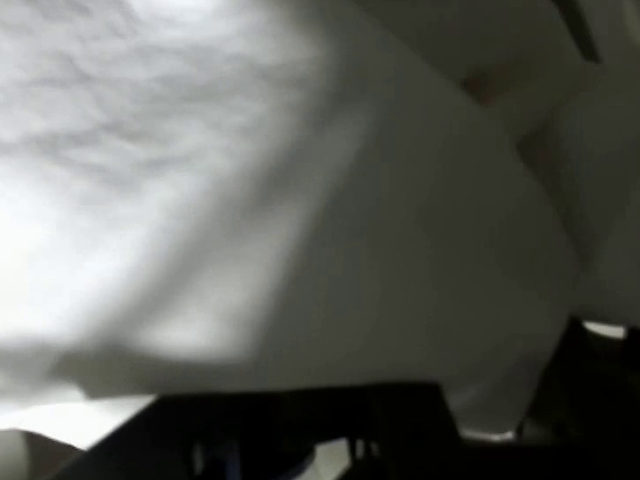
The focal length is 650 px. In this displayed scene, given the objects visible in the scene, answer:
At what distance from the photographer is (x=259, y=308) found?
107 millimetres

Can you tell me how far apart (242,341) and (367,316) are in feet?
0.069

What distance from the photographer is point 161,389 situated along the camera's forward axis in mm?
107

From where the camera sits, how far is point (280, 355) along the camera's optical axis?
0.106m

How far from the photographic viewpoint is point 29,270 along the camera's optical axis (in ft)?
0.374

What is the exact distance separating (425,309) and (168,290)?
0.043 meters

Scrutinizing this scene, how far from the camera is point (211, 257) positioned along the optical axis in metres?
0.109

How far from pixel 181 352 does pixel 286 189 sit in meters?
0.032

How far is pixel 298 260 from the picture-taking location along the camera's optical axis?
0.109 metres

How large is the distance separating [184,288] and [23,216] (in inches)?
1.33

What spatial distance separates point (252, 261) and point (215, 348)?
1.5 cm

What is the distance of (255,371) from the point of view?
0.352ft

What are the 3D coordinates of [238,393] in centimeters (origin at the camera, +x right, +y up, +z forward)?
(-1.3, -2.5, 10.5)

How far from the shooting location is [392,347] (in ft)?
0.351

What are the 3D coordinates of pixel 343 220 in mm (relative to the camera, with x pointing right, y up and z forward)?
(4, 3, 111)

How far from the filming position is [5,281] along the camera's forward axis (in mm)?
115

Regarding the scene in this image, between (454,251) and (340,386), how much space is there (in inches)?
1.21

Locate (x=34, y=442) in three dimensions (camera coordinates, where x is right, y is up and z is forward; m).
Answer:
(-0.257, -0.182, 0.587)
